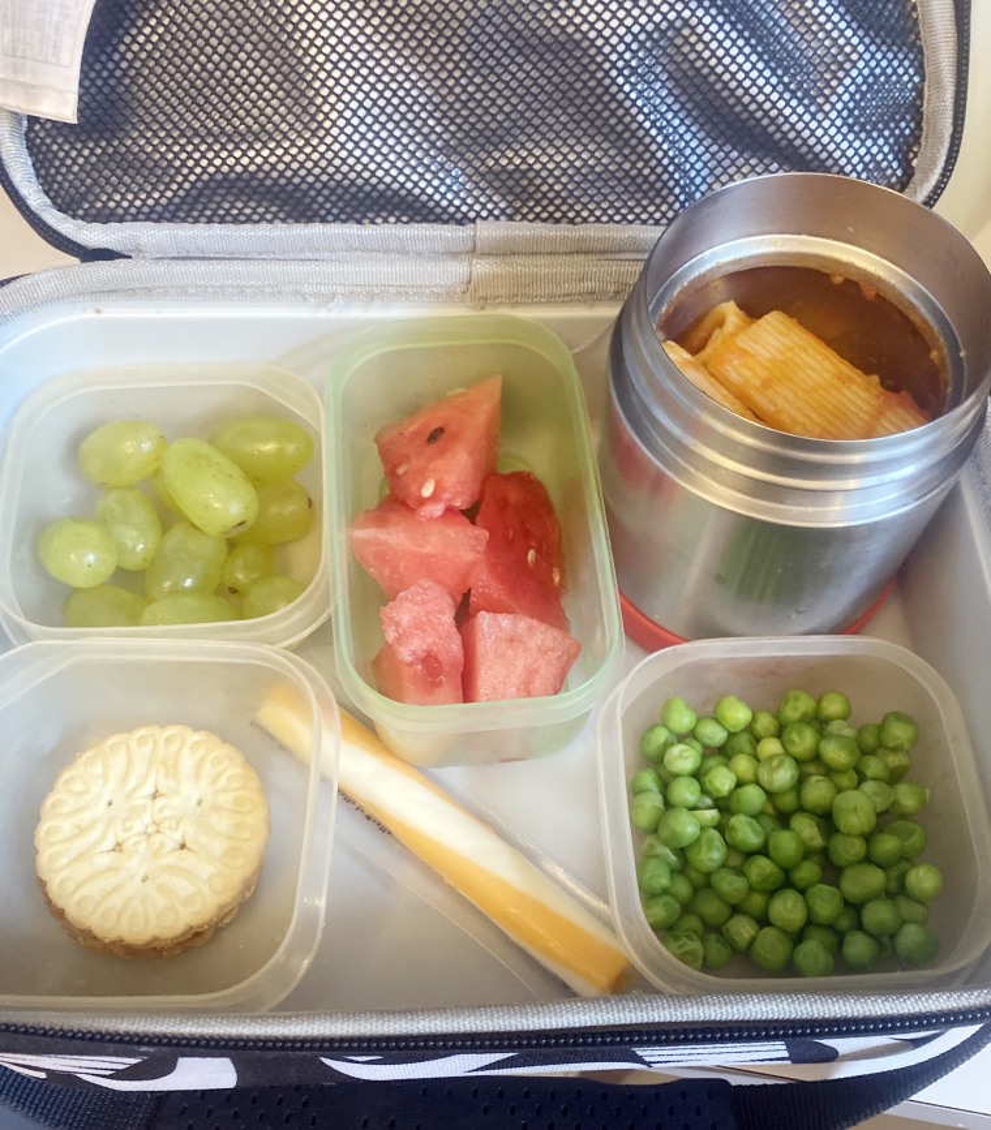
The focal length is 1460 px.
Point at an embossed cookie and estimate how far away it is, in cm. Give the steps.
Pixel: (151, 840)
Edges: (63, 923), (243, 756)
Apparent span = √((243 - 63)² + (923 - 756)²) = 246 px
Actual span ≈ 5.9 cm
Depth = focal length · actual span / apparent span = 1460 · 5.9 / 246 = 35.0 cm
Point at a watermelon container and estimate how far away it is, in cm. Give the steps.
Pixel: (524, 443)
Edges: (446, 318), (497, 760)
Apparent span = √((497 - 446)² + (760 - 318)²) = 445 px
Actual span ≈ 11.8 cm
Depth = focal length · actual span / apparent span = 1460 · 11.8 / 445 = 38.7 cm
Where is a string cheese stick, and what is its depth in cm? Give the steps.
Pixel: (459, 850)
Edges: (269, 694), (623, 983)
Apparent span = √((623 - 269)² + (983 - 694)²) = 457 px
Actual span ≈ 11.2 cm
Depth = focal length · actual span / apparent span = 1460 · 11.2 / 457 = 35.8 cm
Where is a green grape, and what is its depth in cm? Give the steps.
Pixel: (265, 446)
Edges: (209, 437), (312, 455)
Apparent span = √((312 - 209)² + (455 - 437)²) = 105 px
Actual span ≈ 2.8 cm
Depth = focal length · actual span / apparent span = 1460 · 2.8 / 105 = 38.9 cm
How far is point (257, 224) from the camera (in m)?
0.380
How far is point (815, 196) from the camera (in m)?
0.358
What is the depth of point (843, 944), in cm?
34.9
